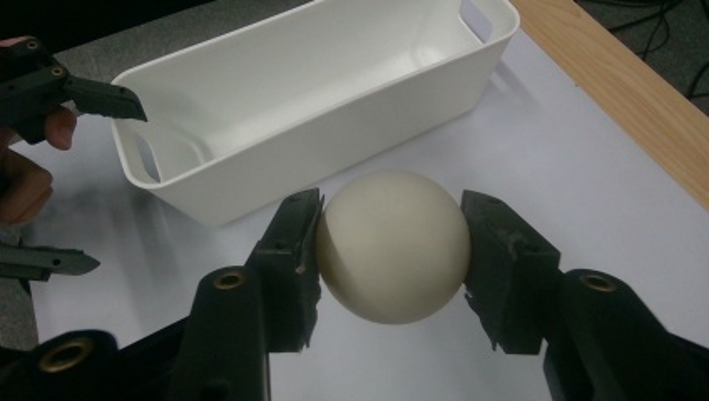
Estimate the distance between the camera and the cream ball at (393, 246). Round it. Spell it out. Eight centimetres
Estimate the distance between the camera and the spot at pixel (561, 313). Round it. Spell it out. Seven centimetres
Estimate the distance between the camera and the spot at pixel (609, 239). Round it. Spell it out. Twenty-eight centimetres
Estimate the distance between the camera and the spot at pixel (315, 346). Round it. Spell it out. Twenty-six centimetres
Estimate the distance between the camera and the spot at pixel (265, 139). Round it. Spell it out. Twenty-two centimetres
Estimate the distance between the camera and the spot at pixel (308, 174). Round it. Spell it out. Twenty-eight centimetres
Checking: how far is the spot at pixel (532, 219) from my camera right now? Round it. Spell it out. Twenty-nine centimetres
